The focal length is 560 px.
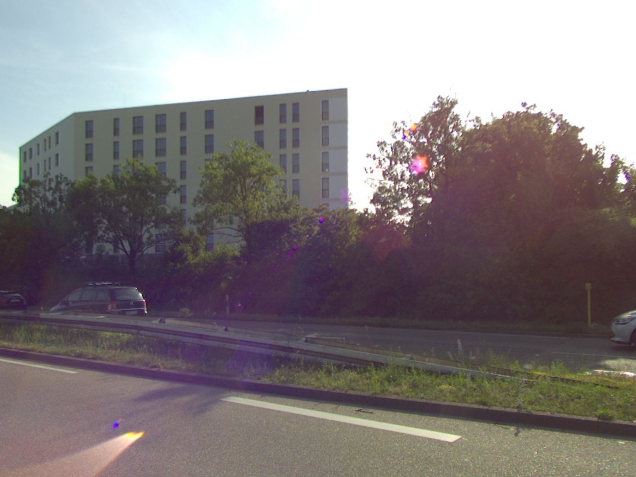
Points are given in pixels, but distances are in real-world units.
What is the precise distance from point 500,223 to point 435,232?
5231 millimetres

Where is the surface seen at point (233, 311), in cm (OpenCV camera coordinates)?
(-437, 367, 2838)

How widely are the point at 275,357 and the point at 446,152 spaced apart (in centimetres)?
1520

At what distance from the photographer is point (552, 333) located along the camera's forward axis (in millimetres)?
17265

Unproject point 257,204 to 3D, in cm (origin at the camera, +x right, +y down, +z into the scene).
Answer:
(-327, -173, 2988)

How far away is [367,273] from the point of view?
24.9 metres

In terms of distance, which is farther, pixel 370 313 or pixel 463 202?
pixel 463 202

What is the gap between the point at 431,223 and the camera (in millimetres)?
26596

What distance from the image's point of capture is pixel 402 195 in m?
24.7

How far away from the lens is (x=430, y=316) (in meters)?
23.1

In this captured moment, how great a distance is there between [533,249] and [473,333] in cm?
412

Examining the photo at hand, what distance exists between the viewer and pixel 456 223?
901 inches

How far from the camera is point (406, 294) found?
2425 centimetres

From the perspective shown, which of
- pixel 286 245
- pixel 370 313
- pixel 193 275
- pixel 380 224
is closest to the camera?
pixel 370 313

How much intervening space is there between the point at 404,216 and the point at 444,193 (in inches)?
76.0

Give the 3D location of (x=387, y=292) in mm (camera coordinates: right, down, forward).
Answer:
(2841, 2193, 23627)

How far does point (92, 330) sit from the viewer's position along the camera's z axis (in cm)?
1230

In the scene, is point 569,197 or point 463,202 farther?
point 463,202

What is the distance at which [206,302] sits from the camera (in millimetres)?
31802

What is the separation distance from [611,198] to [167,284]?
23.2 metres

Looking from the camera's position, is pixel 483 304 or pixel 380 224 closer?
pixel 483 304

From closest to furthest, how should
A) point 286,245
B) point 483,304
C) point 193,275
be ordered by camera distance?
point 483,304 < point 286,245 < point 193,275

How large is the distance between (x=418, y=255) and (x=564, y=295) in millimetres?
6971
